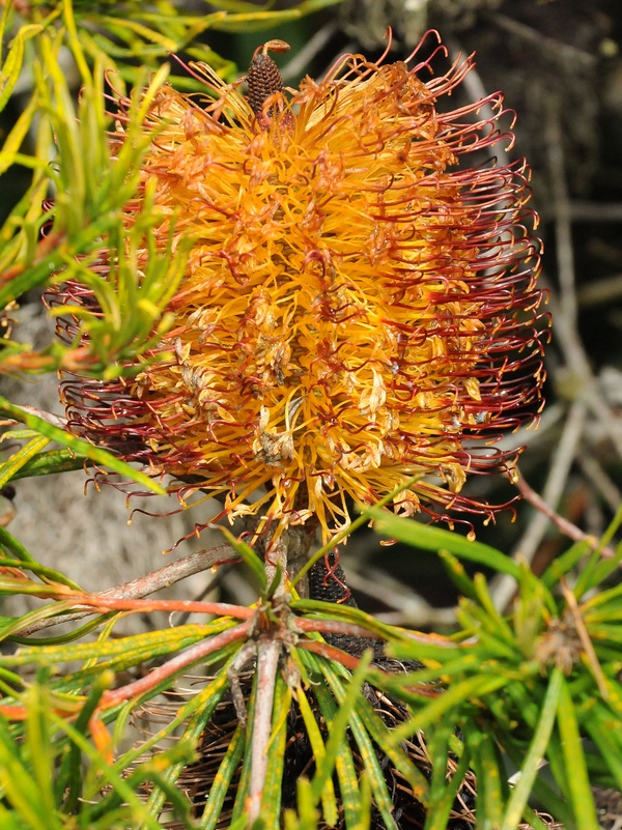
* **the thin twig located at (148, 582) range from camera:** 24.7 cm
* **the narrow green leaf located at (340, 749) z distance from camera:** 21.8 cm
